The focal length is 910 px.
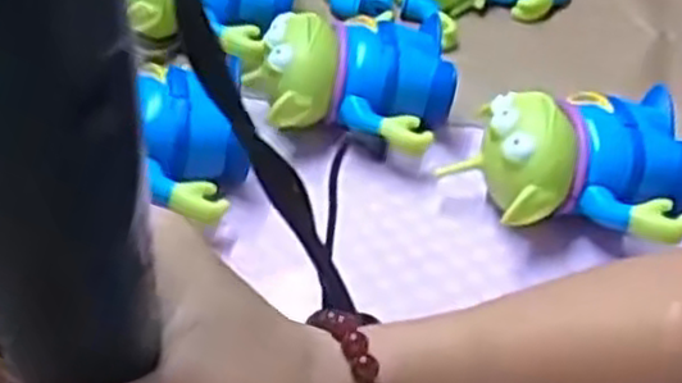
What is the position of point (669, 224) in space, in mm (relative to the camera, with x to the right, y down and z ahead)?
(195, 20, 536)

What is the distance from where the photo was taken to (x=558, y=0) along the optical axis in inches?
30.49

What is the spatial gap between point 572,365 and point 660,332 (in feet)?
0.110

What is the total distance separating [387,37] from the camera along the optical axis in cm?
64.0

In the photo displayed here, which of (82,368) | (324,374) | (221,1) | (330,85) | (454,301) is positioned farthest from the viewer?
(221,1)

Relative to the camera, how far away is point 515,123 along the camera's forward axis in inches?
22.00

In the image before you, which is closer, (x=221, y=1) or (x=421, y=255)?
(x=421, y=255)

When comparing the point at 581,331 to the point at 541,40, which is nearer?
the point at 581,331

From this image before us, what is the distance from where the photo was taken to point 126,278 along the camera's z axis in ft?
0.647

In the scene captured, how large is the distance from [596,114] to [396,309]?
179mm

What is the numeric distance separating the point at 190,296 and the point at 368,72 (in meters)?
0.435

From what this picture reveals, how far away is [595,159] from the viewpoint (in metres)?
0.564

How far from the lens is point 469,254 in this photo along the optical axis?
22.39 inches

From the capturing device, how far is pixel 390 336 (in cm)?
26.6

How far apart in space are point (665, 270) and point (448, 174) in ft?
0.961

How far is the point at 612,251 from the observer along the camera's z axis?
0.576m

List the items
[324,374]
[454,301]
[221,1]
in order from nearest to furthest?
[324,374] → [454,301] → [221,1]

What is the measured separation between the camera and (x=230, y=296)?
0.220m

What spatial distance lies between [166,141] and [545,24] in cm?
35.2

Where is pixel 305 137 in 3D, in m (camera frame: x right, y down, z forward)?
(-0.025, -0.038, 0.639)

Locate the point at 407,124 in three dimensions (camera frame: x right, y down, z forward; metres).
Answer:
(0.044, -0.044, 0.605)

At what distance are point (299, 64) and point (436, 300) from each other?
186 mm

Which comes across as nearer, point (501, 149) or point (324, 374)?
point (324, 374)
